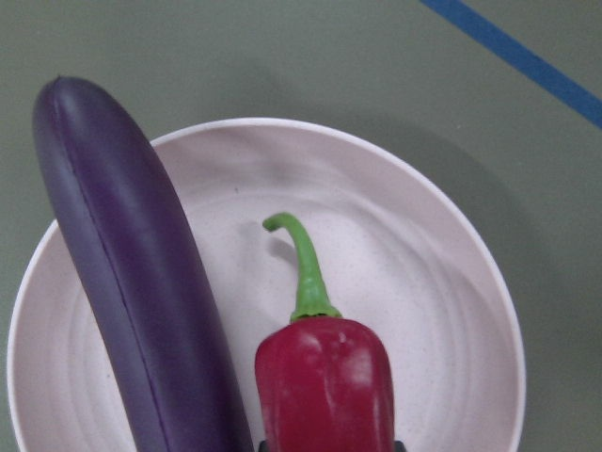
camera depth of the pink plate located at <442, 283> - 18 centimetres
the chili pepper located at <324, 386> camera range - 10 centimetres
the chili pepper located at <324, 386> to the pink plate located at <442, 283> straight line - 10 centimetres
distance camera to the eggplant located at <133, 283> - 12 centimetres
estimated depth of the point at <161, 110> - 20 centimetres
the point at <563, 29>–the eggplant located at <133, 283> distance - 20 centimetres
